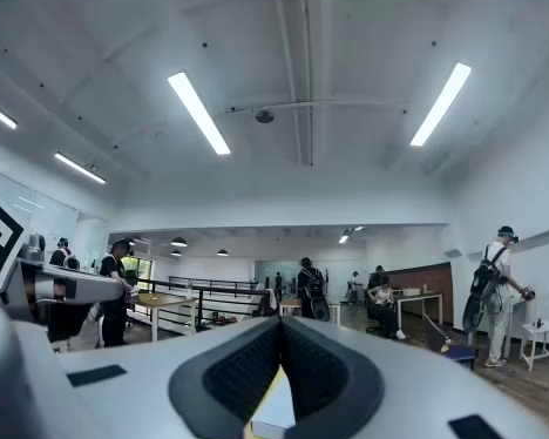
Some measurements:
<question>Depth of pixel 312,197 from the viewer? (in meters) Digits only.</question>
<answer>3.28</answer>
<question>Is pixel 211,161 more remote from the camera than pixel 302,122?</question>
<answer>Yes</answer>
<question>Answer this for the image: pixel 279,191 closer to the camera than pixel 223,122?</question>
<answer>No</answer>
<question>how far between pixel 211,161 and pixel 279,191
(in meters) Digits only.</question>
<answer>1.74</answer>
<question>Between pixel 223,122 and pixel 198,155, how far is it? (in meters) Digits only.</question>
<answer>1.14</answer>
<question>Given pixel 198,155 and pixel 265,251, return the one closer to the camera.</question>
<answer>pixel 198,155</answer>
